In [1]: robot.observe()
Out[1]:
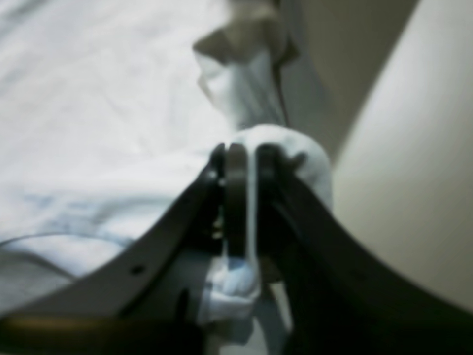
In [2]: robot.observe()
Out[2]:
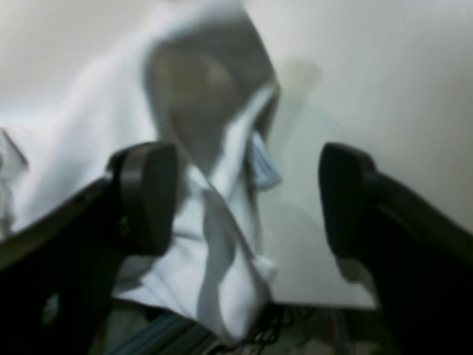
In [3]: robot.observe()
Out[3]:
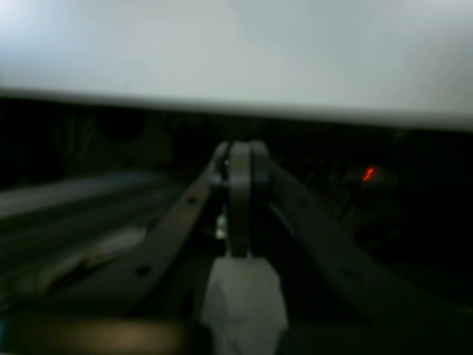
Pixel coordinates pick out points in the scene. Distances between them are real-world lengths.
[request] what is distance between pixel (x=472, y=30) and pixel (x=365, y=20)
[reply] roughly 61 mm
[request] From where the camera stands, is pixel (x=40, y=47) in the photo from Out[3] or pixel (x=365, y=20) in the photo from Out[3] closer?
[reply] Pixel (x=365, y=20) in the photo from Out[3].
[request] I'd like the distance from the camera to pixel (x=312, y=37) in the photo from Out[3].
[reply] Close to 180 mm.
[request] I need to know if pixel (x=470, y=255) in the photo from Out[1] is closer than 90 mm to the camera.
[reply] No
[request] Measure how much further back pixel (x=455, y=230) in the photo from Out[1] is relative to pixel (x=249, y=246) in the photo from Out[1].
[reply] My estimate is 45 mm.
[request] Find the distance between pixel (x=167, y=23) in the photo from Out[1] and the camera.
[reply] 222 mm.
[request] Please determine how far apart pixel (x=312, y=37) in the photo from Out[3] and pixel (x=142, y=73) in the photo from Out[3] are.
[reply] Looks like 135 mm.
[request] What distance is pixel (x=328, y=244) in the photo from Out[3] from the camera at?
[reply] It's 65 mm away.
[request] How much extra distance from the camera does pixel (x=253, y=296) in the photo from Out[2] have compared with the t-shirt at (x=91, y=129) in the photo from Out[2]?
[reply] Approximately 23 mm.
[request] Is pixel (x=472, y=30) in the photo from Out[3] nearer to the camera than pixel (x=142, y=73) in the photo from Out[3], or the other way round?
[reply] Looks like pixel (x=472, y=30) in the photo from Out[3].
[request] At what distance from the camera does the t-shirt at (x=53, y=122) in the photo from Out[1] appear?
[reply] Approximately 247 mm.
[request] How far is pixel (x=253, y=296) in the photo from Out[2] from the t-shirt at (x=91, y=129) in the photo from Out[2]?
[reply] About 128 mm.
